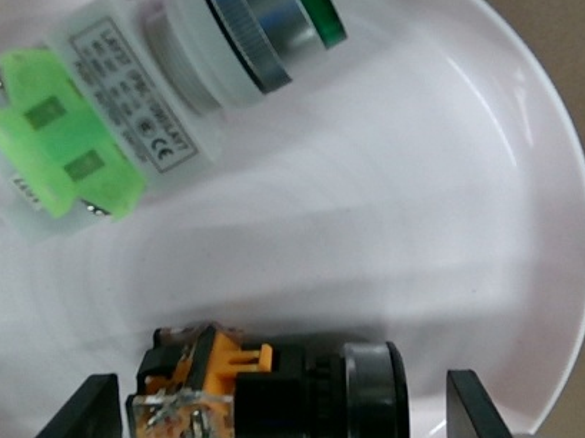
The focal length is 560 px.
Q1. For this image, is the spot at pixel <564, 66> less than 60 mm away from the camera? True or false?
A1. False.

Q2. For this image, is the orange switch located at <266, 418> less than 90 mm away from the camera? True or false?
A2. False.

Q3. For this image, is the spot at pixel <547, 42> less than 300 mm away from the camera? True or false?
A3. True.

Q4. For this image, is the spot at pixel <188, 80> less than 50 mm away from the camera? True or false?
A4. False.

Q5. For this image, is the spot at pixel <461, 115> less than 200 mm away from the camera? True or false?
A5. True.

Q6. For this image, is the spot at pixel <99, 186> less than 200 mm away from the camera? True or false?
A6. True.

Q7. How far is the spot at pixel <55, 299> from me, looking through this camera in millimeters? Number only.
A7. 152

